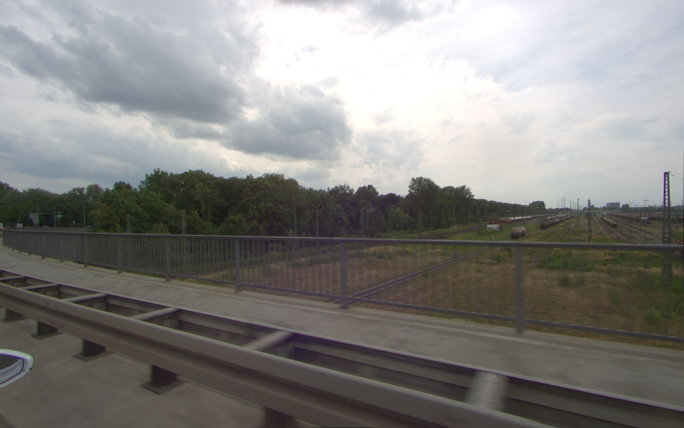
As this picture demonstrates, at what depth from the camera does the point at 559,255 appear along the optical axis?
239 ft

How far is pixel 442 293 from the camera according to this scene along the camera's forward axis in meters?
43.7

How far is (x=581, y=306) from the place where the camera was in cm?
3653

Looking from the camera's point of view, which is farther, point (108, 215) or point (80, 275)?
point (108, 215)

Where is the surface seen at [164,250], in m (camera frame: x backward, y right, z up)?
(-7.93, -4.04, -0.66)

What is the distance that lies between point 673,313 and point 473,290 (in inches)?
736

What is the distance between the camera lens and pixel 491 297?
4109cm

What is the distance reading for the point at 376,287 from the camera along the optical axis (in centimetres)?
4987

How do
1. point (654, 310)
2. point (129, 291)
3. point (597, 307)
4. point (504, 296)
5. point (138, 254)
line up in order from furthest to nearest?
point (504, 296)
point (597, 307)
point (654, 310)
point (138, 254)
point (129, 291)

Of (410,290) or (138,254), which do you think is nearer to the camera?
(138,254)

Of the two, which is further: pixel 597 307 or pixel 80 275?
pixel 597 307

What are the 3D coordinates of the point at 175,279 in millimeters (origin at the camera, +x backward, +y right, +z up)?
(-7829, -3741, -1276)

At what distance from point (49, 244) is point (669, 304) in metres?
47.7

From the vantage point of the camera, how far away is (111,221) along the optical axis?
75243mm

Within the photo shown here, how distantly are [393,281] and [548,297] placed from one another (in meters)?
21.1

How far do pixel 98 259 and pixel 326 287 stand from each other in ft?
130

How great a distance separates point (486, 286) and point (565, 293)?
908 centimetres

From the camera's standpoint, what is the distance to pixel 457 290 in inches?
1783

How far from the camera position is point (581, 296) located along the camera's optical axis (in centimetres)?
4048

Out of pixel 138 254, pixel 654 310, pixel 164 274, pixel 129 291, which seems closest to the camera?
pixel 129 291

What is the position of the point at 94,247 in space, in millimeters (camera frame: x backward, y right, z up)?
(-10147, -7194, -742)

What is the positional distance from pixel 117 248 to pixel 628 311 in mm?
42411

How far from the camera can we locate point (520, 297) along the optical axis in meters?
41.0
